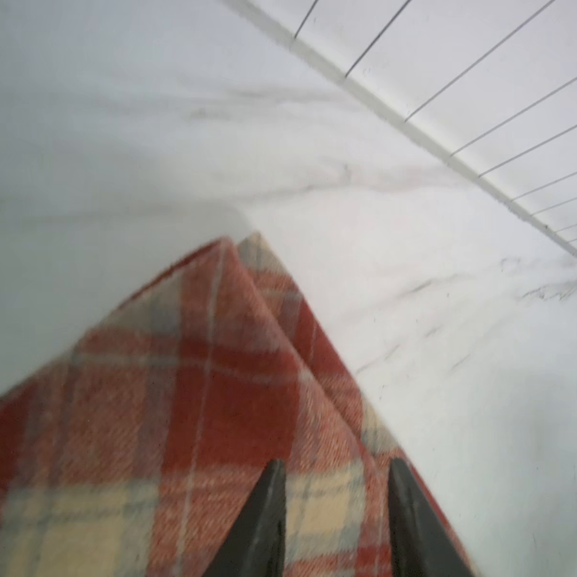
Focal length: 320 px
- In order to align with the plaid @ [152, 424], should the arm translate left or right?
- Left
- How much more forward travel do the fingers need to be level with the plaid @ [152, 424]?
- 1.3 in
